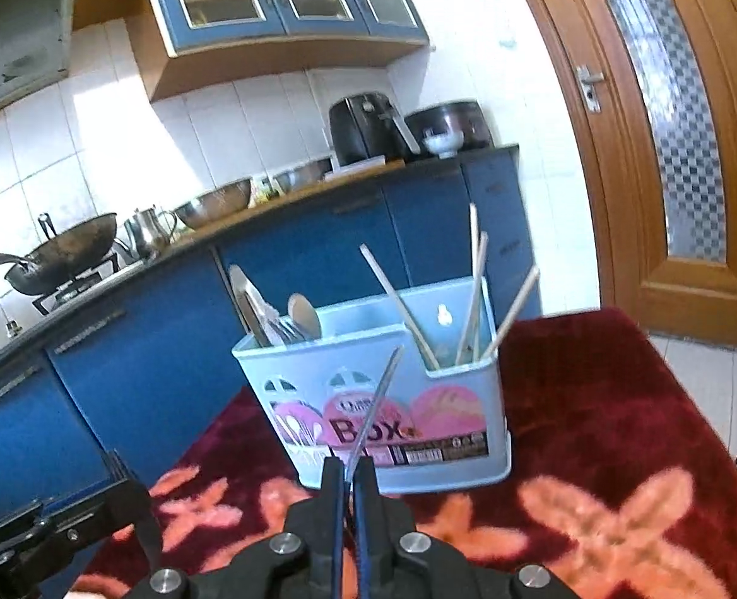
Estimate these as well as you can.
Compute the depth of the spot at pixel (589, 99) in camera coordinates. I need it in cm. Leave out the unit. 111.6
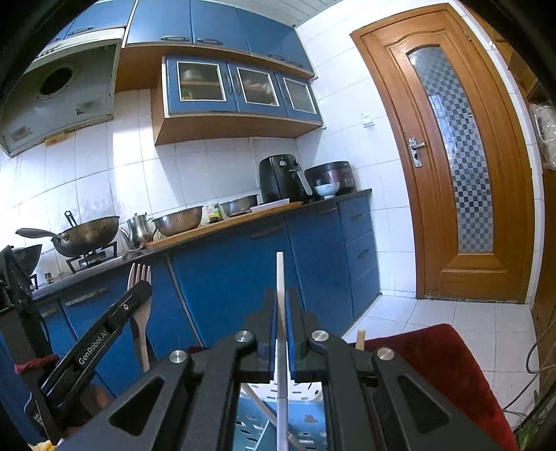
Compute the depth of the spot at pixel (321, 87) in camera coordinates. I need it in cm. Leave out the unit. 129.0
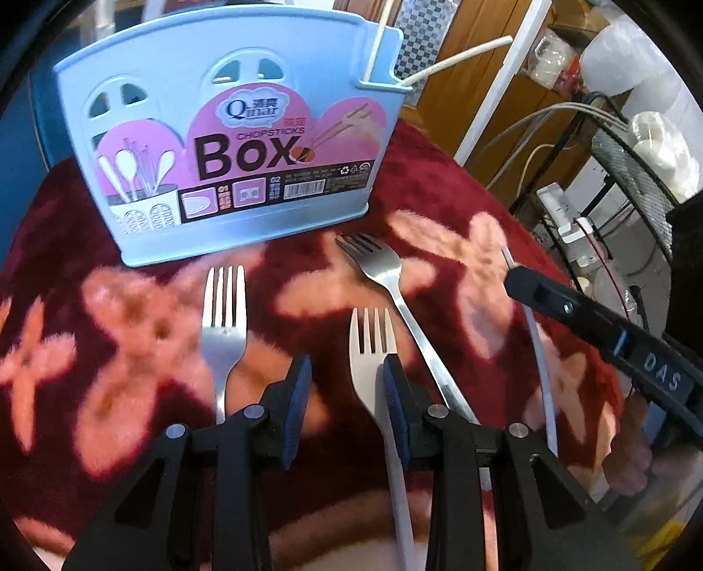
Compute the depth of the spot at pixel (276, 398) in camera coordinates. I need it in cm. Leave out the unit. 8.6
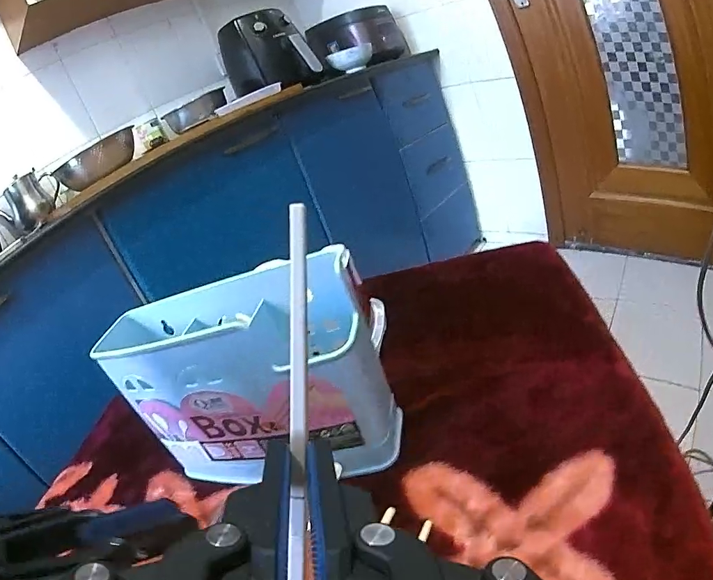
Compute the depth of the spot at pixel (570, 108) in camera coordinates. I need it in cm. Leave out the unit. 120.4
